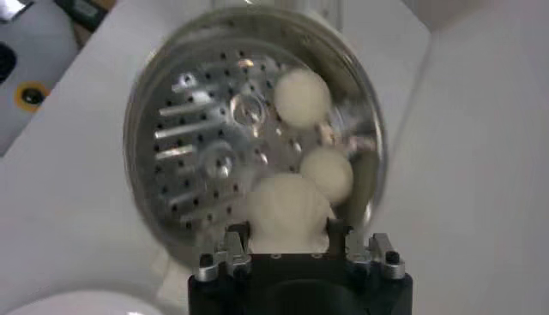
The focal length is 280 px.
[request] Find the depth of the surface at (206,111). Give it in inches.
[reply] 13.3 inches.
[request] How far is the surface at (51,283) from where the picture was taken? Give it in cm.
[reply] 38.1 centimeters.
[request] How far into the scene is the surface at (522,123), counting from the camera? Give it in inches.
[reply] 18.1 inches.
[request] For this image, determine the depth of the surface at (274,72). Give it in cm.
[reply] 37.6 centimeters.
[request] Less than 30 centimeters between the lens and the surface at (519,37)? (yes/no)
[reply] No.
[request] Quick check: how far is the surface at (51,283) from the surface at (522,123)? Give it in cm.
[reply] 75.2 centimeters.
